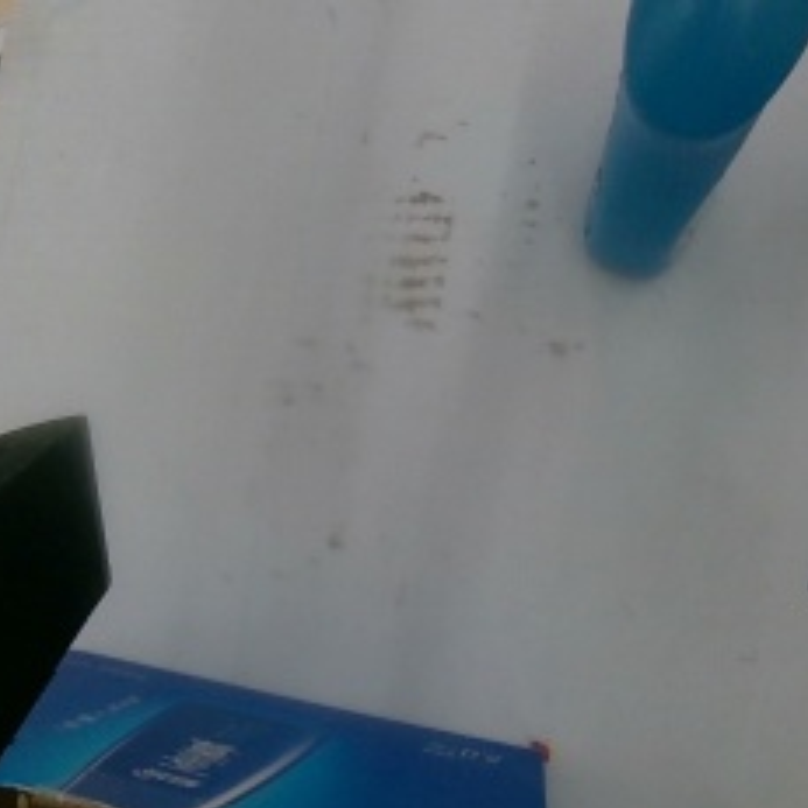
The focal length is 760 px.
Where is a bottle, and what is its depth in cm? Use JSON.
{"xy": [711, 50], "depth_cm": 20.9}
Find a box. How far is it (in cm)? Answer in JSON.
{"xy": [155, 753], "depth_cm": 26.4}
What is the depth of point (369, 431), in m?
0.38
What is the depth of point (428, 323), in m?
0.38
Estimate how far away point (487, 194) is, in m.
0.39
